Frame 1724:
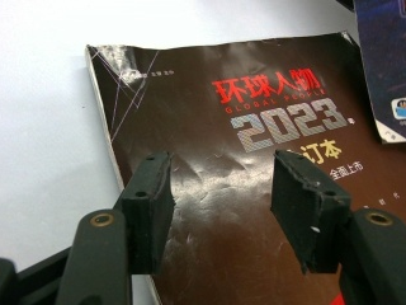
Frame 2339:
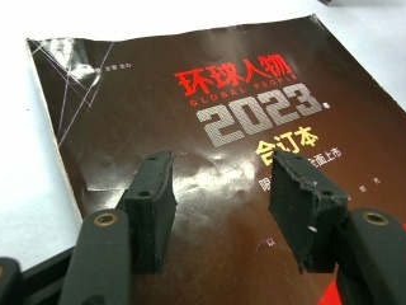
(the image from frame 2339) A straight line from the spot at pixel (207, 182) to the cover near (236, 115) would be four centimetres long.
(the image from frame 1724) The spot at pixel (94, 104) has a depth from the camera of fifteen centimetres.
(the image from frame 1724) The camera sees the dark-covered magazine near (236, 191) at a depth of fourteen centimetres.
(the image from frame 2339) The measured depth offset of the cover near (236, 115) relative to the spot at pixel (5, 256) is five centimetres.
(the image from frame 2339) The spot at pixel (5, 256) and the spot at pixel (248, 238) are nine centimetres apart.
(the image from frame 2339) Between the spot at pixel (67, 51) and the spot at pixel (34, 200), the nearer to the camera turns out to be the spot at pixel (34, 200).
